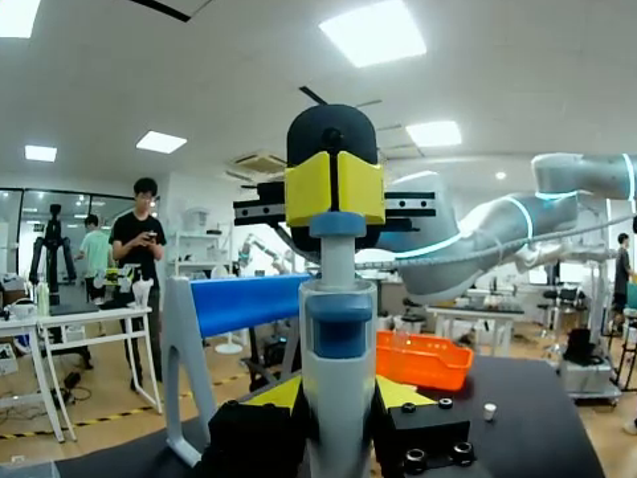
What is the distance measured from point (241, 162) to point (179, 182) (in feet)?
4.309

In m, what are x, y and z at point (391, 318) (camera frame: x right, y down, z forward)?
(1.038, 1.125, 3.806)

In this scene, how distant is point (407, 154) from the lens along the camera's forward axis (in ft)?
12.559

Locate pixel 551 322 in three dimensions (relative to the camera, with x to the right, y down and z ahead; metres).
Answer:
(3.744, 1.221, 3.226)

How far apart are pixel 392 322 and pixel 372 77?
3135 mm

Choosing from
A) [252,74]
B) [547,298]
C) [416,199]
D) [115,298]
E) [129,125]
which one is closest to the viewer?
[416,199]

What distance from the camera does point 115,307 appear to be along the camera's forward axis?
1.447 meters

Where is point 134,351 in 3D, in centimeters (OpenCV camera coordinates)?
(-155.9, 87.3, 184.1)

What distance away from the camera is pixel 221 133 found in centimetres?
327.7

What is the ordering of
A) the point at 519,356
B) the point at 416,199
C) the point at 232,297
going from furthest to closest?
the point at 519,356 → the point at 232,297 → the point at 416,199

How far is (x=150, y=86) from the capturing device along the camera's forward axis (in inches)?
80.93

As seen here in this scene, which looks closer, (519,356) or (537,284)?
(519,356)

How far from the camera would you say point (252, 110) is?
278.3cm

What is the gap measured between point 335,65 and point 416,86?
76.4cm

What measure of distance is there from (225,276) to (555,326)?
187.69 inches

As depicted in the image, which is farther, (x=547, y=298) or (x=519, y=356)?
(x=547, y=298)

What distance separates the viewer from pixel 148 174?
4.513 m

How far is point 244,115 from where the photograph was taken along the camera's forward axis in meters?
2.878

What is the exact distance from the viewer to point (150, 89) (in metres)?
2.096

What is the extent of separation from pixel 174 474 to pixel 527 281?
527.8 centimetres

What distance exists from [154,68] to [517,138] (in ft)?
12.985

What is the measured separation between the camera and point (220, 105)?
262.4 centimetres

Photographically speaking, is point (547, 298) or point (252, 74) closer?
point (252, 74)
